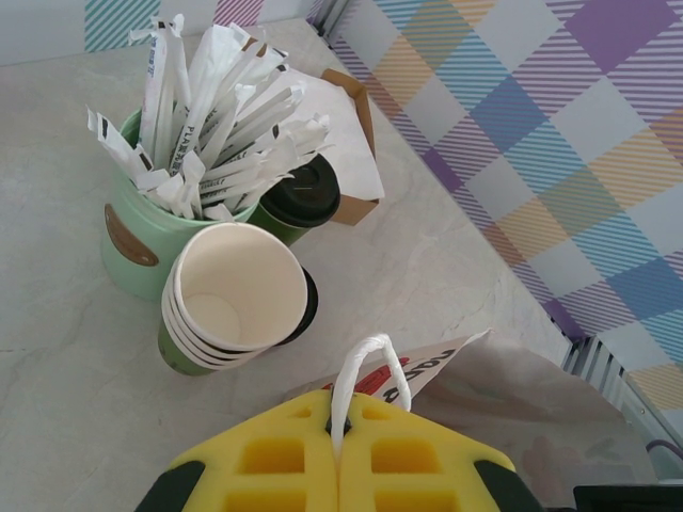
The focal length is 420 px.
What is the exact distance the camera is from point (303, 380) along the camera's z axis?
1.417 ft

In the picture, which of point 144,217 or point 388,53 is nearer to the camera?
point 144,217

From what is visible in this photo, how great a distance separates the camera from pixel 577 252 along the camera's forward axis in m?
0.684

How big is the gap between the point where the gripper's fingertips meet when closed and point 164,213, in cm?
21.6

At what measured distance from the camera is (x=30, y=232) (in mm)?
365

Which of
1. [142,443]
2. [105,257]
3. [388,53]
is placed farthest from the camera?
[388,53]

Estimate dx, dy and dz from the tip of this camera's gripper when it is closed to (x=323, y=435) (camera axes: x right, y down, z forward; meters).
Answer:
(-0.003, -0.005, -0.022)

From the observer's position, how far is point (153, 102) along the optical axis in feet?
0.922

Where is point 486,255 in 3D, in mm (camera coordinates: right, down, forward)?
(242, -3, 673)

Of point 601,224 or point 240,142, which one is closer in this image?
point 240,142

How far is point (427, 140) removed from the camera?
29.77 inches

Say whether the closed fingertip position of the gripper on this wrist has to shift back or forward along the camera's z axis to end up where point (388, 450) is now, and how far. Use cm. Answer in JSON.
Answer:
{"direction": "back", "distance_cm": 2.2}

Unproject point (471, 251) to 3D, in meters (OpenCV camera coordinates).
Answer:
(0.213, -0.010, 0.658)

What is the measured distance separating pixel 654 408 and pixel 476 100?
61.2 cm

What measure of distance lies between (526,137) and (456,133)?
0.116 metres

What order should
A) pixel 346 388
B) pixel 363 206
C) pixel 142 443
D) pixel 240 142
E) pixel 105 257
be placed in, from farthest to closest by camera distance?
pixel 363 206 → pixel 105 257 → pixel 142 443 → pixel 240 142 → pixel 346 388

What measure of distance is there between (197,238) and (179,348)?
0.266 feet

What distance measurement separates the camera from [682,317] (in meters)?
0.634

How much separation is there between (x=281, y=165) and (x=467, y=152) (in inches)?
22.23

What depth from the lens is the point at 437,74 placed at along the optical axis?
0.690 metres

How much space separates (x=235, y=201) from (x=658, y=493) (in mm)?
261

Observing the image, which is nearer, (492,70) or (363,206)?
(363,206)

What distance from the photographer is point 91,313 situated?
1.187ft

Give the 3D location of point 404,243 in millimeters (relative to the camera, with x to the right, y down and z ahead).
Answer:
(98, -19, 591)

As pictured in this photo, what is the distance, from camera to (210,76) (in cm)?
26.4

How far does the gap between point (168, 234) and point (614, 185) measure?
2.032ft

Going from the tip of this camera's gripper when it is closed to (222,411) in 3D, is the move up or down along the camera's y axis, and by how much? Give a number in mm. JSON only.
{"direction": "down", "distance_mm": 105}
